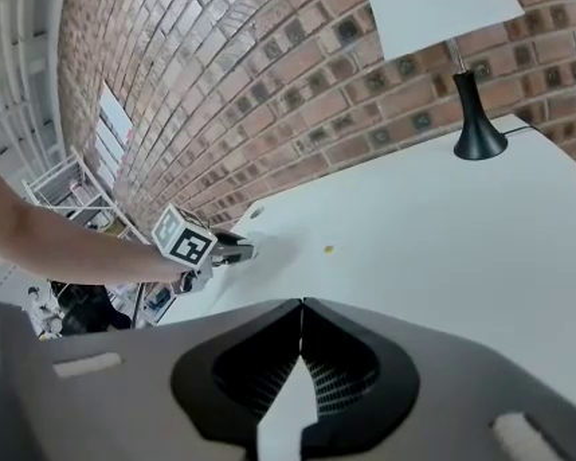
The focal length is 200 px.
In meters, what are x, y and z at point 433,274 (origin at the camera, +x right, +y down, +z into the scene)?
(0.151, 0.051, 0.185)

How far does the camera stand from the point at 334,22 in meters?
0.269

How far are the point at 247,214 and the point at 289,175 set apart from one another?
0.206 meters

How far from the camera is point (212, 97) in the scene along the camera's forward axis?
0.510 meters

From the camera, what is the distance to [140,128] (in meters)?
0.759

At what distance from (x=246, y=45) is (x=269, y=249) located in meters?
0.493

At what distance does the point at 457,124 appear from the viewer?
309 millimetres

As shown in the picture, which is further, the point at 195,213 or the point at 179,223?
the point at 195,213

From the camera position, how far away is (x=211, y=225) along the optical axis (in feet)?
3.496

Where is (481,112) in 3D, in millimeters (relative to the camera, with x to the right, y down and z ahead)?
(306, -176, 204)

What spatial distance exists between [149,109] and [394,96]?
2.903ft

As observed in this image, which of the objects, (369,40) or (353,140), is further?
(353,140)

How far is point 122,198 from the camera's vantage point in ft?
5.029

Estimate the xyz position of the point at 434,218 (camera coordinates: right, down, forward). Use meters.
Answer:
(0.193, -0.011, 0.230)

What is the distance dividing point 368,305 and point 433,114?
1.328ft

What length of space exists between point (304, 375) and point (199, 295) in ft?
1.161

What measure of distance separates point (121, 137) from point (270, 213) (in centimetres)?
103.6

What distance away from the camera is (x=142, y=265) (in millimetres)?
290

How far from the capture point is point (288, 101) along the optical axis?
1.440 ft

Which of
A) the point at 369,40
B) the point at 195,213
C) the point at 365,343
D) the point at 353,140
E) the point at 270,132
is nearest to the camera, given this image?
the point at 365,343

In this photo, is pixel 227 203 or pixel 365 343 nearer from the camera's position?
pixel 365 343

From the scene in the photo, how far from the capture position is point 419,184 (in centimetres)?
29.0

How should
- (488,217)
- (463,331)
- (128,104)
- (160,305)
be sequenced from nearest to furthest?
(463,331), (488,217), (128,104), (160,305)
